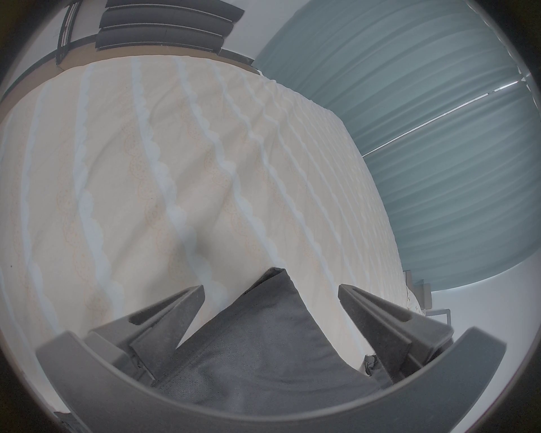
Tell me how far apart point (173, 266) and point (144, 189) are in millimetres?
73

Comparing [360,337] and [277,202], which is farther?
[360,337]

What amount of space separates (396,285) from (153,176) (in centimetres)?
107.7

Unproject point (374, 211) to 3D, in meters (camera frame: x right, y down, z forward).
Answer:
(0.481, -0.025, 0.588)

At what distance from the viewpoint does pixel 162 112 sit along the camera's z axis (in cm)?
12.9

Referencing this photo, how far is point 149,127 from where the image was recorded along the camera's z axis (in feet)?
0.39

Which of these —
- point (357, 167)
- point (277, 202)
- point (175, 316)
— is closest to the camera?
point (175, 316)

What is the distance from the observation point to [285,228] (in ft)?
0.65

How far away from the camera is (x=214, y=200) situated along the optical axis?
0.15 meters

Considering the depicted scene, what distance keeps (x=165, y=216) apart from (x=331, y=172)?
379mm

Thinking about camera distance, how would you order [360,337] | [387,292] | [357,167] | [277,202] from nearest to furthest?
[277,202] → [360,337] → [387,292] → [357,167]

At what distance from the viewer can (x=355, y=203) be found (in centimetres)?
41.9

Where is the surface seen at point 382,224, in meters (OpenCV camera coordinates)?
(0.586, 0.043, 0.647)

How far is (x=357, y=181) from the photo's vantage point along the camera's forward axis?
1.721 ft

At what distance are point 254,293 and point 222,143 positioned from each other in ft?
0.60

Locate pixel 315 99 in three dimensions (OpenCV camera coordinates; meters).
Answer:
(0.438, -1.115, 1.132)

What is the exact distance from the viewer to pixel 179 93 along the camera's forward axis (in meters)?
0.15

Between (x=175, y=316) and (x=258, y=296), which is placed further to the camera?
(x=258, y=296)

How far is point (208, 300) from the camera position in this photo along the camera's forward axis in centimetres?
11.3

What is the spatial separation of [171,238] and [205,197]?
0.05 metres

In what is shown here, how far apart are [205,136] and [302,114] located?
0.37 m

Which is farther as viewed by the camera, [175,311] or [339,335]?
[339,335]

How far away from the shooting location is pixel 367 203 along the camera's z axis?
535 mm
